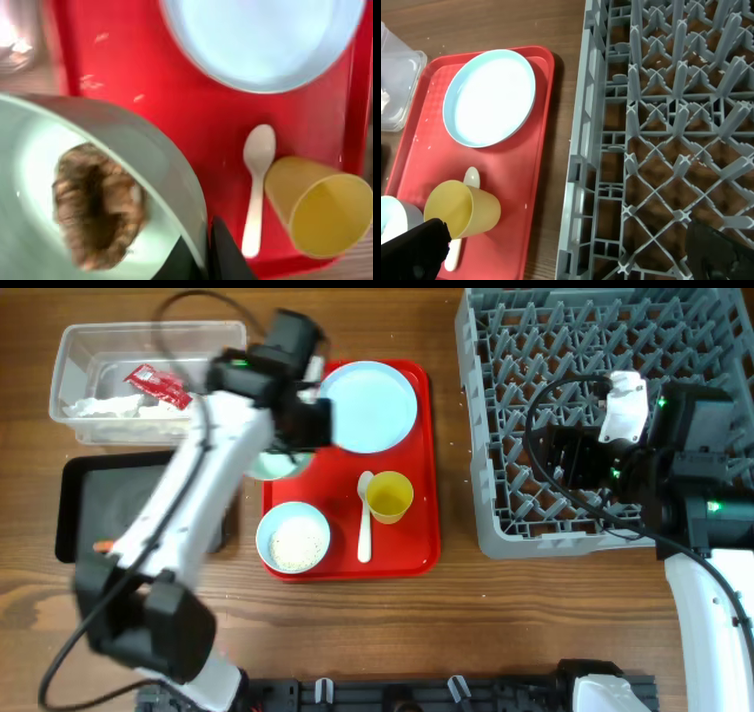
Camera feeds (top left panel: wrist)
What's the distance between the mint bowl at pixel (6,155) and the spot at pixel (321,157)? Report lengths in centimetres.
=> approx. 27.8 cm
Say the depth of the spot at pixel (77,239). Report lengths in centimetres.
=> approx. 11.6 cm
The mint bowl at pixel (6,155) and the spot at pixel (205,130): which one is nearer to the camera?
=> the mint bowl at pixel (6,155)
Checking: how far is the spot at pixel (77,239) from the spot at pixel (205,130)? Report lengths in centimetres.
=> approx. 16.3 cm
